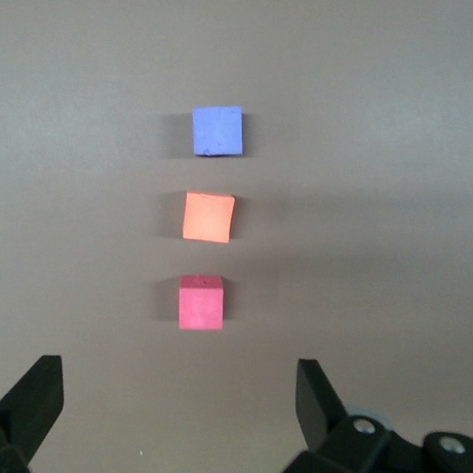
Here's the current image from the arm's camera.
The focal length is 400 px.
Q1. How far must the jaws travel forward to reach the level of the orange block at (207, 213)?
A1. 0.372 m

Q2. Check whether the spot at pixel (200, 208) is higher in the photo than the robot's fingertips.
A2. yes

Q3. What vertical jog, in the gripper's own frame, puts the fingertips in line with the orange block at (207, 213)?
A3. 0.053 m up

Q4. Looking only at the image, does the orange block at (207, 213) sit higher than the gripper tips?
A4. yes

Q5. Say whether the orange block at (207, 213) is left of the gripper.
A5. no

